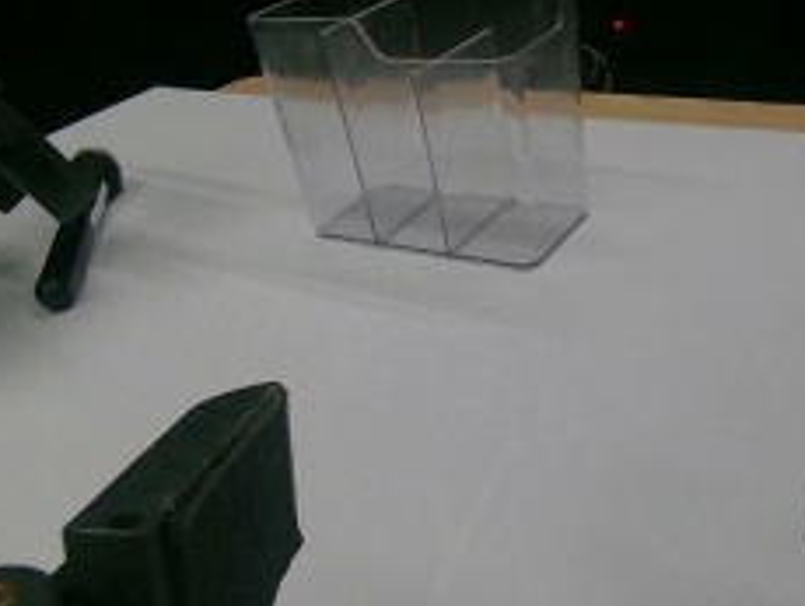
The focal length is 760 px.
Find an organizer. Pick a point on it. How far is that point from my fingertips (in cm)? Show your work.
Where the fingertips would meet: pixel (555, 457), depth ≈ 11.2 cm
Organizer: pixel (421, 82), depth ≈ 28.7 cm
Forward = object depth - fingertip depth = 28.7 - 11.2 = 17.5 cm
Right of the fingertips ≈ -3.7 cm
Down from the fingertips ≈ -13.2 cm
Total distance = sqrt(forward^2 + right^2 + down^2) = sqrt(17.5^2 + (-3.7)^2 + (-13.2)^2) = 22.2 cm
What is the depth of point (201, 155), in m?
0.495
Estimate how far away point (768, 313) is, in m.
0.278
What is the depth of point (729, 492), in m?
0.216
